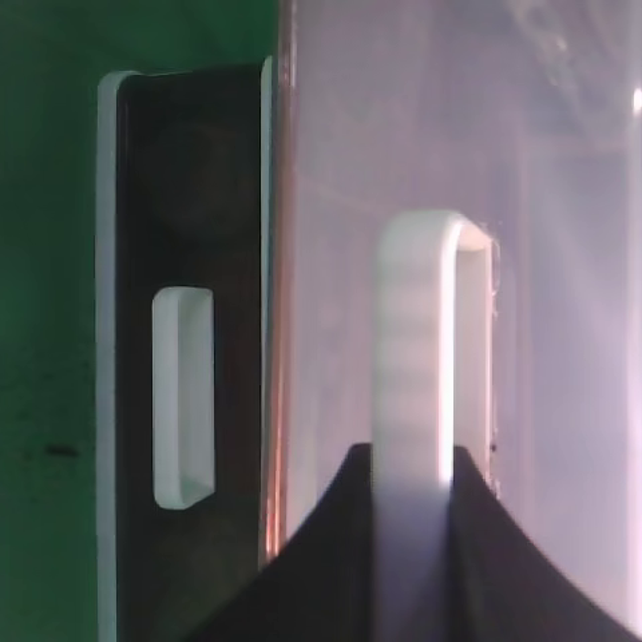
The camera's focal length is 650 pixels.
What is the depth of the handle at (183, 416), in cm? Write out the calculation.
True span ≈ 9.6 cm
Edge pixels: (183, 288), (183, 508)
Apparent span = 508 - 288 = 220 px
Distance from the camera = focal length × true span / apparent span = 650 × 9.6 / 220 = 28.4 cm
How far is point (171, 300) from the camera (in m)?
0.287
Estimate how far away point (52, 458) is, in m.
0.296
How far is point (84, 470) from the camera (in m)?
0.314
